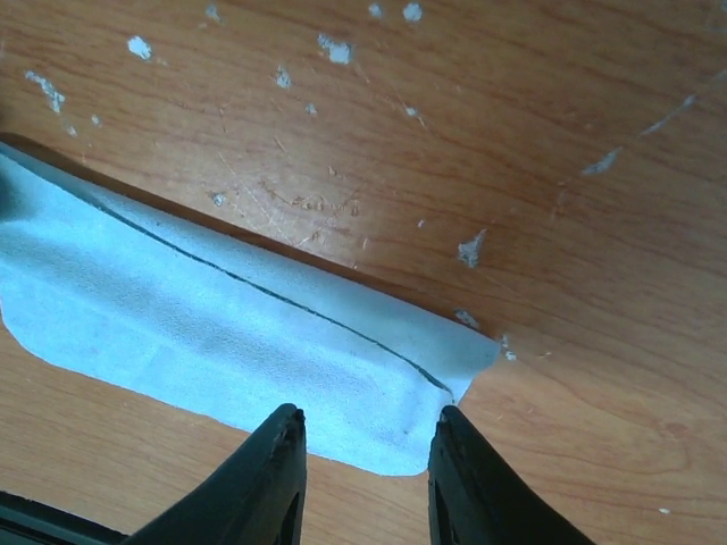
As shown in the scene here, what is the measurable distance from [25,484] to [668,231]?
234 millimetres

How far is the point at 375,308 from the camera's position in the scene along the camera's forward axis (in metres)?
0.106

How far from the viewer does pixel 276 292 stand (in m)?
0.109

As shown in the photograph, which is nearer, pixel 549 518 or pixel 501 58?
pixel 549 518

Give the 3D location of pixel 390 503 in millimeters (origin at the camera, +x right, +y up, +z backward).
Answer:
(9, -74, -140)

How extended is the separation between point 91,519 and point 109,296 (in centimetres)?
11.9

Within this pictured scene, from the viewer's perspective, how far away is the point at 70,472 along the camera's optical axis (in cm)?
16.7

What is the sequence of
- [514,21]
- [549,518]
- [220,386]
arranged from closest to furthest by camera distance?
[549,518] < [514,21] < [220,386]

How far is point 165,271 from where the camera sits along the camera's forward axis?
11.2 cm

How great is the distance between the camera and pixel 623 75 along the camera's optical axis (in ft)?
0.251

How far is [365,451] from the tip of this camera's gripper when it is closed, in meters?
0.040

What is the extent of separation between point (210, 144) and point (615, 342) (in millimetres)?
101

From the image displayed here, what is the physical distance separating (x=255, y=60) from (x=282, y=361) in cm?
7.3

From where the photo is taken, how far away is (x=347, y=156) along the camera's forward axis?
0.092 meters

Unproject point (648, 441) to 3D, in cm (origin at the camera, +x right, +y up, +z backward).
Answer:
(7.2, -4.3, -11.1)

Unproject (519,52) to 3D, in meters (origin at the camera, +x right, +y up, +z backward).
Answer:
(0.028, 0.038, -0.078)

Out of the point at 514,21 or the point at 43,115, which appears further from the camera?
the point at 43,115

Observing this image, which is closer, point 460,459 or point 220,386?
point 460,459

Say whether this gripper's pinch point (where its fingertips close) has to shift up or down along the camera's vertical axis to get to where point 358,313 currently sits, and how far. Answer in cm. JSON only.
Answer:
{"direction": "up", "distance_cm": 2.2}

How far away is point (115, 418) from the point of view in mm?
146

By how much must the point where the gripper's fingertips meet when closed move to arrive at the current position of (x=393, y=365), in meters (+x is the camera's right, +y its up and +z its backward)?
(0.006, 0.009, -0.017)

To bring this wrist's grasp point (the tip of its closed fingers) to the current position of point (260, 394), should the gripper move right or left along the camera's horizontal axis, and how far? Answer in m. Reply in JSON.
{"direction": "left", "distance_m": 0.031}

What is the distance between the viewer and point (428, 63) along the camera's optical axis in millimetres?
81

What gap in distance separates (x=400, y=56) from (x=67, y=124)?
0.077 metres

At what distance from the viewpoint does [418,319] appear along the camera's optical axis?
0.345 ft

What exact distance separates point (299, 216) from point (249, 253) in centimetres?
1.6

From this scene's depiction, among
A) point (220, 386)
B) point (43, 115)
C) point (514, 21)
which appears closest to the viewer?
point (514, 21)
